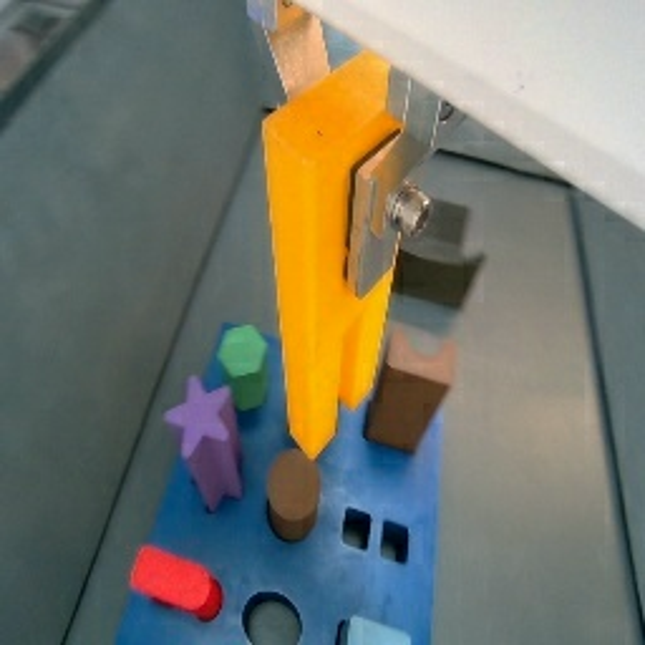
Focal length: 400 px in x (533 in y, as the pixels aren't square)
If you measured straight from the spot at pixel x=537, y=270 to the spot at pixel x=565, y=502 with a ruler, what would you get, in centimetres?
24cm

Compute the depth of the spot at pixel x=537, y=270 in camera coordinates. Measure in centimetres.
53cm

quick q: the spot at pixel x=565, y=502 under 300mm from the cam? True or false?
false

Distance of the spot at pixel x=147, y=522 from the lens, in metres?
0.37m

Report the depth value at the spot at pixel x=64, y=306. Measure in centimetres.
36cm

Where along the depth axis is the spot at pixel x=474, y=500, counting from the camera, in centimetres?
40cm

